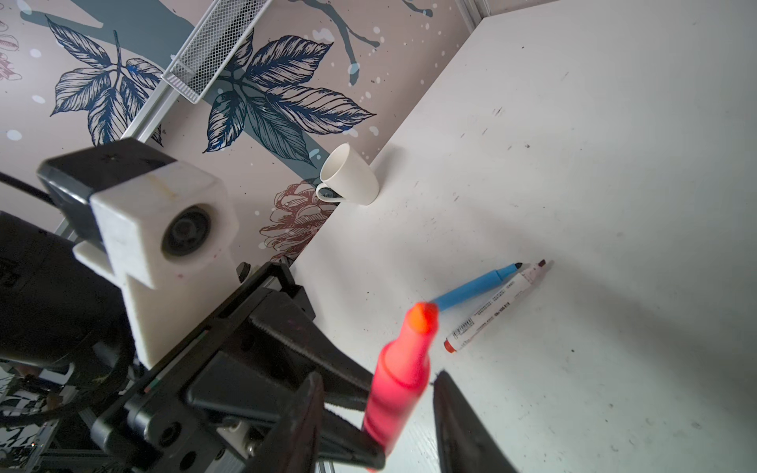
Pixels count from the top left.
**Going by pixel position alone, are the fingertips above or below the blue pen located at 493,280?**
below

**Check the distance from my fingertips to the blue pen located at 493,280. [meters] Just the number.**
0.231

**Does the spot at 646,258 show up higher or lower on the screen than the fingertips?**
higher

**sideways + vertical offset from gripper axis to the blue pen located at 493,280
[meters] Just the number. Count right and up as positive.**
(0.125, -0.083)

